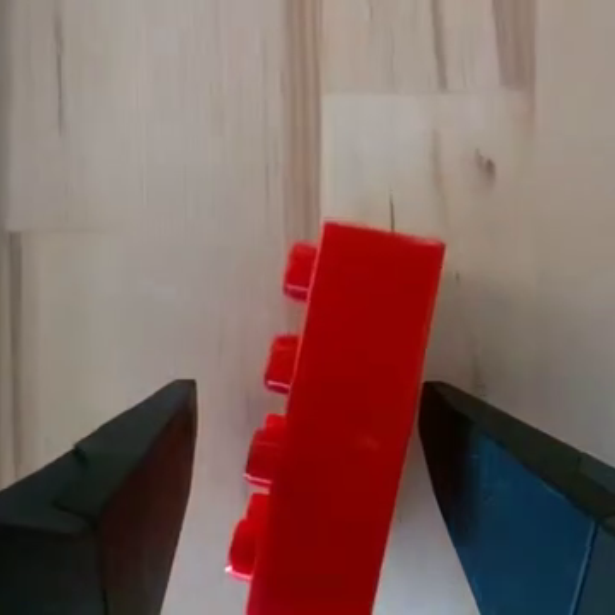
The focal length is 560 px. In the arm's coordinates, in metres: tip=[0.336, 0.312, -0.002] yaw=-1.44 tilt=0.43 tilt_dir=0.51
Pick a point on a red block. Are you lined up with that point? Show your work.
Red block: at (352, 393)
Spot straight below the gripper: (318, 409)
Gap right in the picture ≈ 0.007 m
Gap up in the picture ≈ 0.005 m
Picture right, in the arm's axes = (cos(yaw), sin(yaw)) = (cos(-1.44), sin(-1.44)) = (0.130, -0.991)
Picture up, in the arm's axes = (-sin(yaw), cos(yaw)) = (0.991, 0.130)
Move = gap right × picture right + gap up × picture up = 0.007 × (0.130, -0.991) + 0.005 × (0.991, 0.130) = (0.006, -0.006) m
Goal = tip + move = (0.336, 0.312) + (0.006, -0.006) = (0.342, 0.306) m
Length of the move = √(0.006² + (-0.006)²) = 0.008 m
Lined up (within 0.02 m)? 0.008 < 0.02, so yes
